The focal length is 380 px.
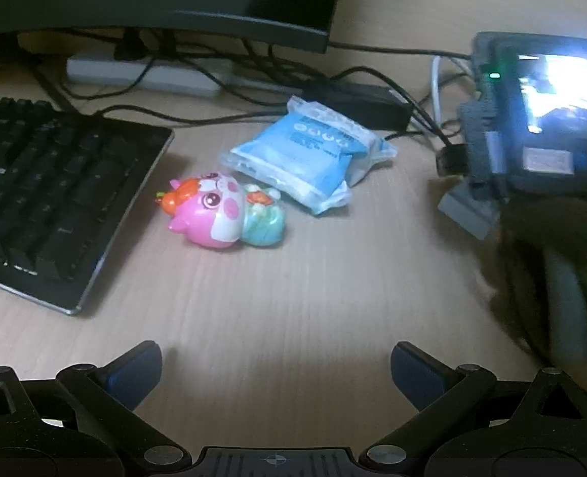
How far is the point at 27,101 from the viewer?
8.03 inches

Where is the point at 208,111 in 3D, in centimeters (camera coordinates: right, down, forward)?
(-7.7, -11.9, 33.0)

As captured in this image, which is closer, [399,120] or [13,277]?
[13,277]

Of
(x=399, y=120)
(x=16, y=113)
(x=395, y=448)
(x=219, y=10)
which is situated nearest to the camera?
(x=395, y=448)

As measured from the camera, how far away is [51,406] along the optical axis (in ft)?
0.248

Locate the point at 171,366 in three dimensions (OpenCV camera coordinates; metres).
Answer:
(-0.054, 0.057, 0.156)

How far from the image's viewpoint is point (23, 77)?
30.2cm

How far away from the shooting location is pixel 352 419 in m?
0.156

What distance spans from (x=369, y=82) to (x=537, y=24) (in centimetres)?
22.8

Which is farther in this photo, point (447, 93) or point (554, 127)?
point (447, 93)

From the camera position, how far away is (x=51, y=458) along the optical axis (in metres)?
0.048

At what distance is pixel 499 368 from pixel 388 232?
119 mm

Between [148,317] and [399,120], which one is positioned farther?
[399,120]

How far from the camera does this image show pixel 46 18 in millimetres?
226

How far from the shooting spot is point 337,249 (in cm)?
23.4

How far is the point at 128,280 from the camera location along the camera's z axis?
7.22 inches

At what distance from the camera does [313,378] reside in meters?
0.168

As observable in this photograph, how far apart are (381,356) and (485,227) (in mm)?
157

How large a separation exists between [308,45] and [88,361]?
24.6 centimetres

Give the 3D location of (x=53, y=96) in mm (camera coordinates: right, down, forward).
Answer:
(-219, -133, 278)

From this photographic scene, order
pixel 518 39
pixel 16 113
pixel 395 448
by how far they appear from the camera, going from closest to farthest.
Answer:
pixel 395 448
pixel 518 39
pixel 16 113

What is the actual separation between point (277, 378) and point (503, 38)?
0.609 ft

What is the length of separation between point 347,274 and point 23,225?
18.1 cm
